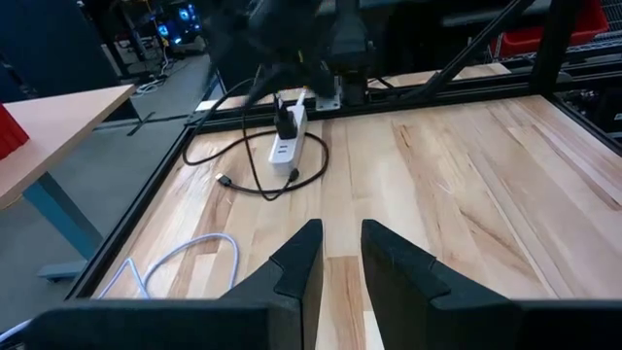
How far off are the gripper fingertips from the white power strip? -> 43.2cm
